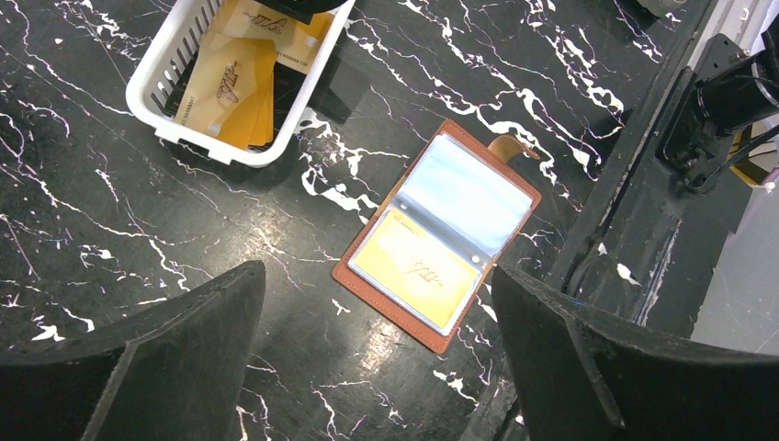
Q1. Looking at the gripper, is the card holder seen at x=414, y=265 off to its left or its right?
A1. Right for the card holder seen at x=414, y=265.

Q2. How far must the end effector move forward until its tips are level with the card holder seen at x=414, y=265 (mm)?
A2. I'd say 89 millimetres.

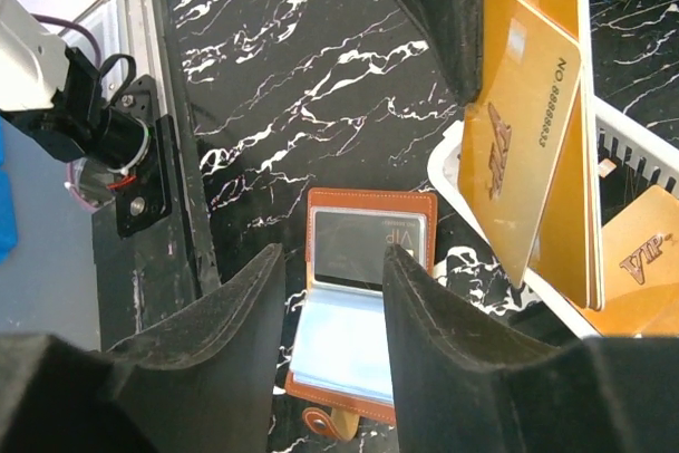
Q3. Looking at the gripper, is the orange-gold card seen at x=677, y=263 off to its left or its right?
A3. Right for the orange-gold card seen at x=677, y=263.

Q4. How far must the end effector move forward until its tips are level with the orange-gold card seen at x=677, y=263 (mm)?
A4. I'd say 56 millimetres.

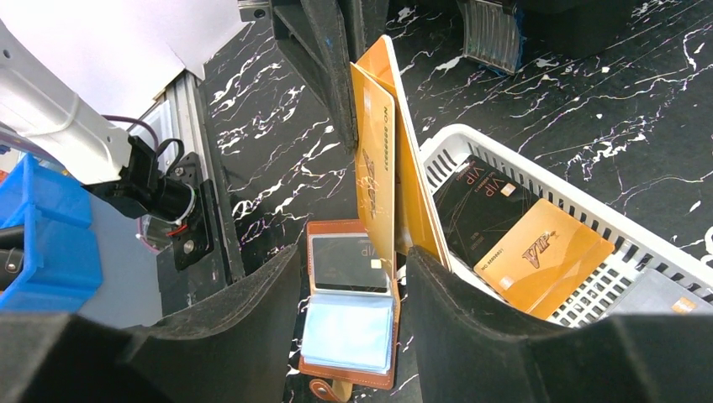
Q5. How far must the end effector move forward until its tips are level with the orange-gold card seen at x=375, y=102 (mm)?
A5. I'd say 36 millimetres.

